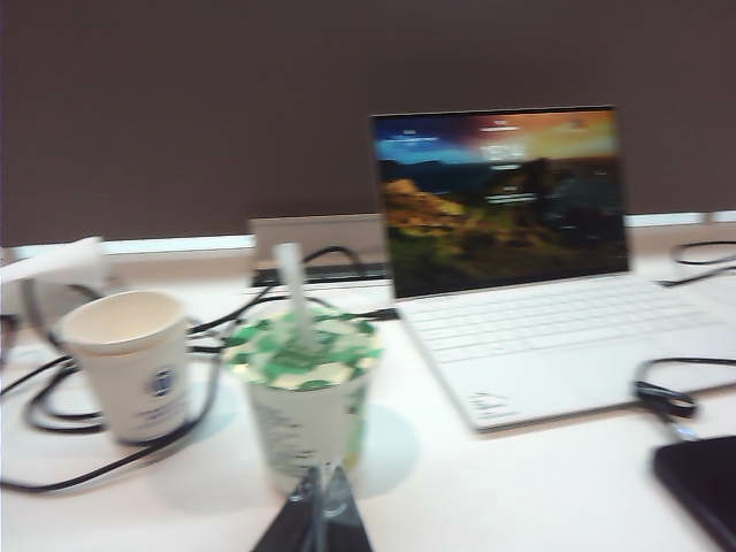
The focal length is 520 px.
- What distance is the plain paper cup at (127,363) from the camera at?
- around 12.4 in
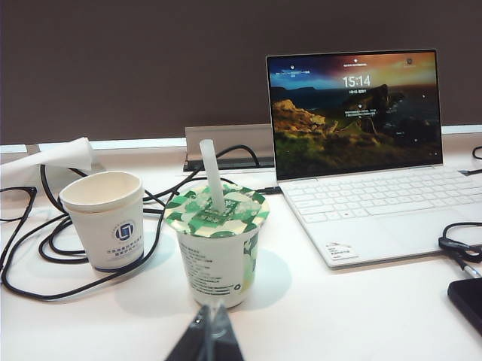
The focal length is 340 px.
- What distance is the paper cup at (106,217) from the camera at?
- around 12.5 in
